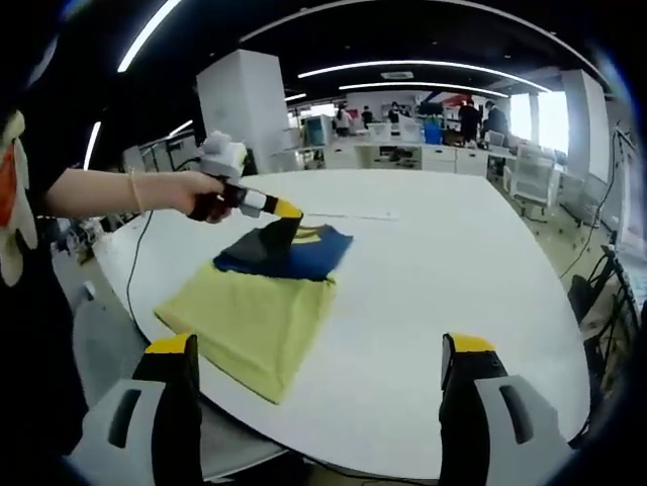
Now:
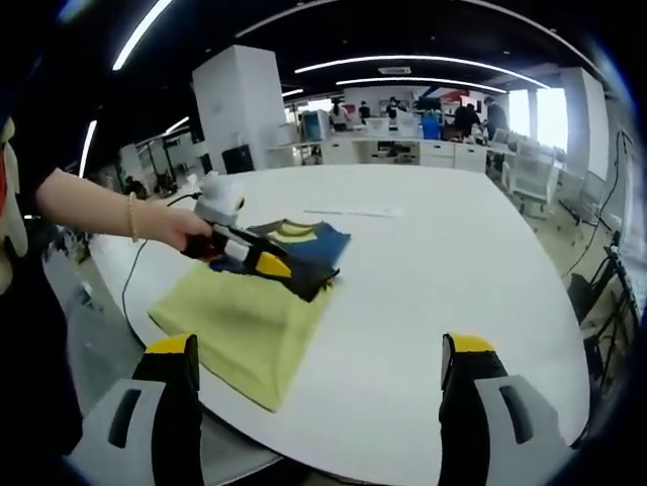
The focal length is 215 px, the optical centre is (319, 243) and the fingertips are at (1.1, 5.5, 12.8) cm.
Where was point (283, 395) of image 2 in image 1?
[287, 388]
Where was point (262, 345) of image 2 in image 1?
[266, 341]
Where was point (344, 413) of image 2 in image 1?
[346, 407]
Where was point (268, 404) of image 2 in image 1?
[271, 396]
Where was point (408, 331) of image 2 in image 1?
[409, 330]
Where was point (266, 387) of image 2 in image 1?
[270, 380]
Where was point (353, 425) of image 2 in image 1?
[355, 419]
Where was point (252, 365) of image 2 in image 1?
[256, 359]
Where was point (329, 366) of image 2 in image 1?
[332, 361]
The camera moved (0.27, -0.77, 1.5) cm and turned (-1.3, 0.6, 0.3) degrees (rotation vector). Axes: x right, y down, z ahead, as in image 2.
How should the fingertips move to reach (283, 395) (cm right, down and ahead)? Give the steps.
Same point in image 1: (287, 388)
Lens distortion: too large to triangulate
Estimated depth ~ 22.1 cm
Right of the camera ~ -4.5 cm
Down from the camera ~ 19.3 cm
Offset = (right, down, depth) - fingertips = (-4.5, 19.3, 22.1) - (1.1, 5.5, 12.8) = (-5.6, 13.8, 9.3) cm
Between the fingers? no
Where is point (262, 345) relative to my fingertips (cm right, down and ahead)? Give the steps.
Same point in image 1: (266, 341)
Lens distortion: too large to triangulate
Estimated depth ~ 28.8 cm
Right of the camera ~ -8.5 cm
Down from the camera ~ 15.3 cm
Offset = (right, down, depth) - fingertips = (-8.5, 15.3, 28.8) - (1.1, 5.5, 12.8) = (-9.6, 9.8, 16.0) cm
Between the fingers? no
